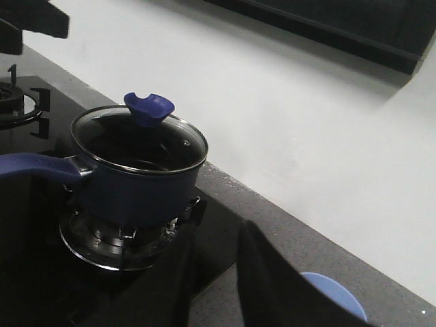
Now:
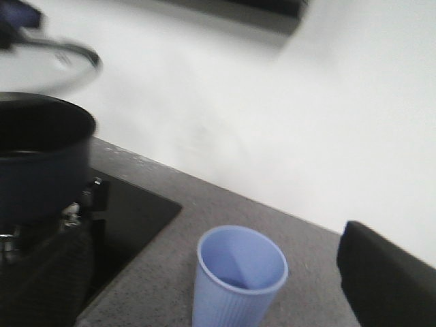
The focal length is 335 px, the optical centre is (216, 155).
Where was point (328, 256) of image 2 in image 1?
[407, 320]
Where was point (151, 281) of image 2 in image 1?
[231, 302]
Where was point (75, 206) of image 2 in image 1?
[177, 217]
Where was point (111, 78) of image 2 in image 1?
[218, 103]
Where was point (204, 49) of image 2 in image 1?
[312, 91]
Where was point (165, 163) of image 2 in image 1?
[252, 187]
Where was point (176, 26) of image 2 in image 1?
[288, 67]
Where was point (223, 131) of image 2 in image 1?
[315, 170]
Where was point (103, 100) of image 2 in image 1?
[206, 121]
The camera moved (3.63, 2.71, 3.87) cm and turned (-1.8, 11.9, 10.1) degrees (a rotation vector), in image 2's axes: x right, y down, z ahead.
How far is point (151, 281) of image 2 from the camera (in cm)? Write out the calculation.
Same point in image 1: (231, 302)
Lens distortion: small
Corrected for the turn = (231, 302) rotated by (1.8, -11.9, -10.1) degrees = (186, 292)
Parallax in x = 186 - 151 = 35 px
Pixels from centre = 186 - 216 = -30 px
Depth = (focal length × move right - pixels from centre × move ahead) / parallax = (335 × 3.63 - (-30) × 3.87) / 35 = (1216.05 - (-116.1)) / 35 = 1332.15 / 35 = 38.1 cm
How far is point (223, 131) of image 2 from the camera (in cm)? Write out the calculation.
Same point in image 1: (315, 170)
Lens distortion: small
Corrected for the turn = (315, 170) rotated by (1.8, -11.9, -10.1) degrees = (243, 148)
Parallax in x = 243 - 223 = 20 px
Pixels from centre = 243 - 216 = 27 px
Depth = (focal length × move right - pixels from centre × move ahead) / parallax = (335 × 3.63 - 27 × 3.87) / 20 = (1216.05 - 104.49) / 20 = 1111.56 / 20 = 55.6 cm
